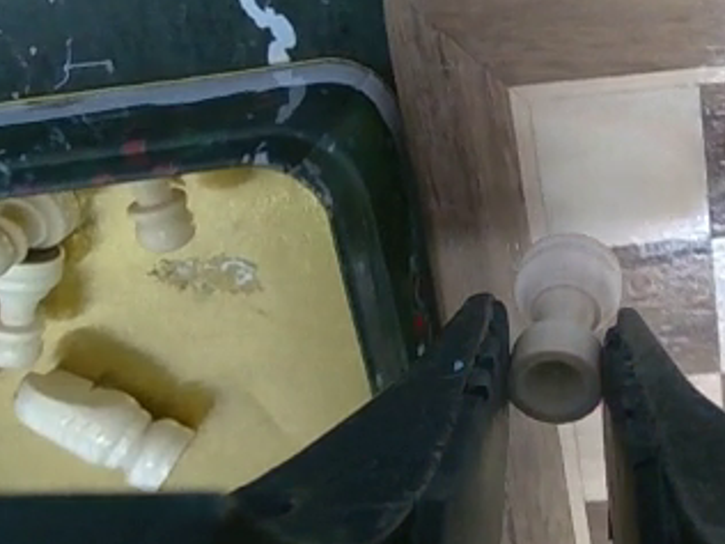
In this photo, of the spot at pixel (193, 67) and the spot at pixel (501, 88), the one closer to the camera is the spot at pixel (501, 88).
In camera coordinates, the spot at pixel (51, 230) has a depth of twenty-two centimetres.
The camera is separated from the spot at pixel (159, 111) by nineteen centimetres.
From the viewpoint of this photo, the spot at pixel (354, 83) is twenty centimetres away.
